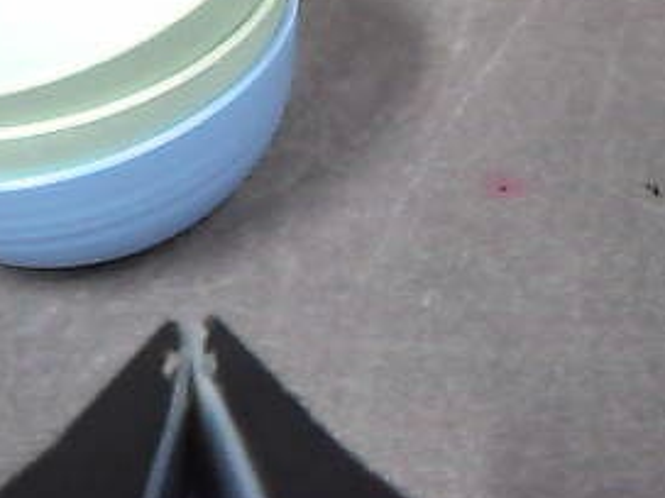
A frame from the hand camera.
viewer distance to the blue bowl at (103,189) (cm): 25.6
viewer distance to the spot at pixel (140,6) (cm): 36.1
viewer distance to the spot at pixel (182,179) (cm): 26.8
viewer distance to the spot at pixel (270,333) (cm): 28.1
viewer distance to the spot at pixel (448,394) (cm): 26.1
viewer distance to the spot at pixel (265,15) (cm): 26.3
